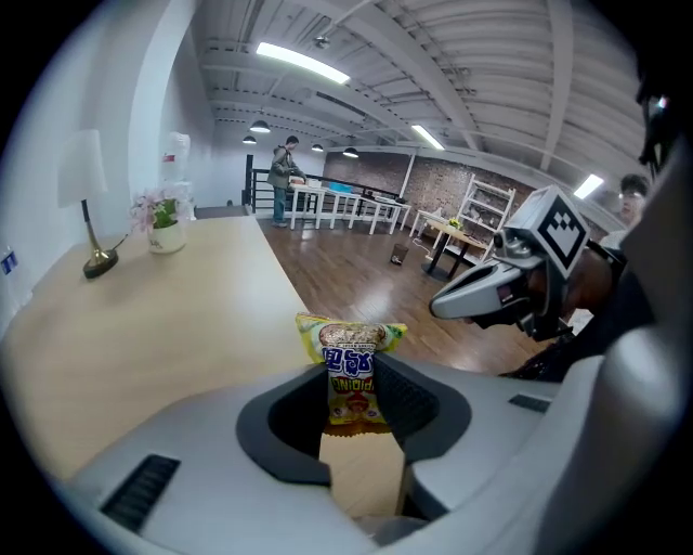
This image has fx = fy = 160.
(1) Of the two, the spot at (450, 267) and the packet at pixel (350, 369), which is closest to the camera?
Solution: Looks like the packet at pixel (350, 369).
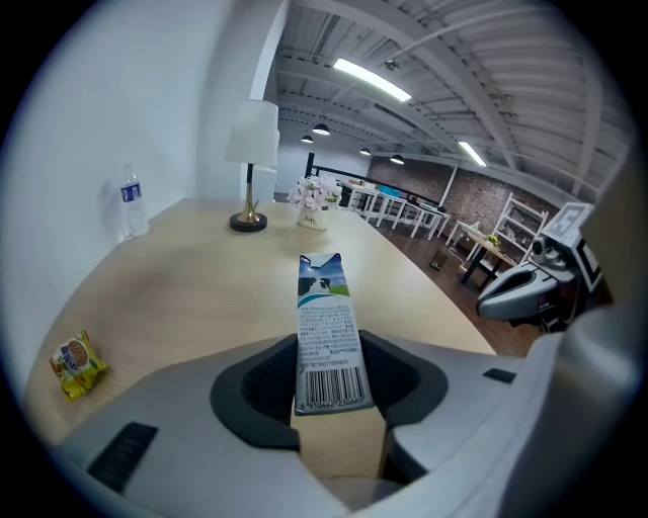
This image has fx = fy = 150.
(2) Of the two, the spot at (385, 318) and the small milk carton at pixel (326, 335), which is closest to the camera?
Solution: Looks like the small milk carton at pixel (326, 335).
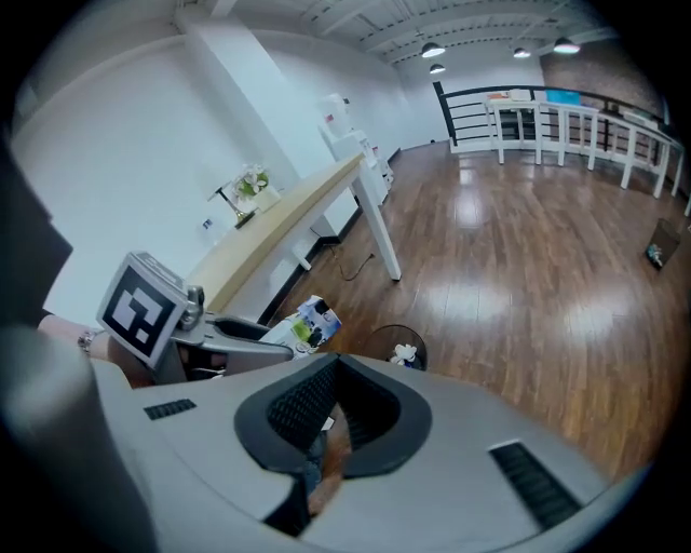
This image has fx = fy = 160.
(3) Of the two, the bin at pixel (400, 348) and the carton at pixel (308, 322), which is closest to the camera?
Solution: Looks like the carton.
